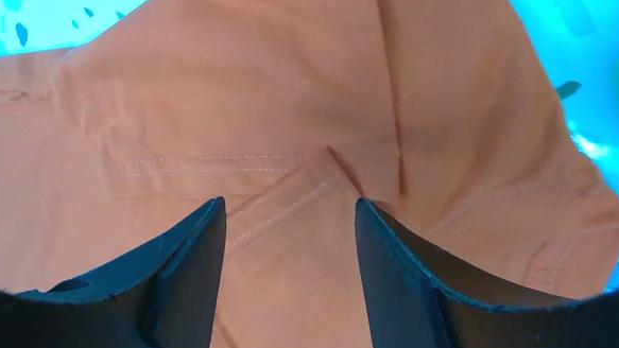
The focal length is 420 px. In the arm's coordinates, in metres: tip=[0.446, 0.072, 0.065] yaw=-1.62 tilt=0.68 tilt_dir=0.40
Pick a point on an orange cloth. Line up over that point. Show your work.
Orange cloth: pixel (340, 56)
Where the gripper would land: (324, 169)
Offset right in the picture ≈ 0.007 m
Offset up in the picture ≈ 0.051 m
Picture right, in the arm's axes = (cos(yaw), sin(yaw)) = (cos(-1.62), sin(-1.62)) = (-0.049, -0.999)
Picture up, in the arm's axes = (-sin(yaw), cos(yaw)) = (0.999, -0.049)
Move = offset right × picture right + offset up × picture up = 0.007 × (-0.049, -0.999) + 0.051 × (0.999, -0.049) = (0.051, -0.009) m
New position = tip + move = (0.446, 0.072) + (0.051, -0.009) = (0.497, 0.063) m
Length of the move = √(0.051² + (-0.009)²) = 0.052 m
Lined up before the move (within 0.02 m)? 0.052 ≥ 0.02, so no
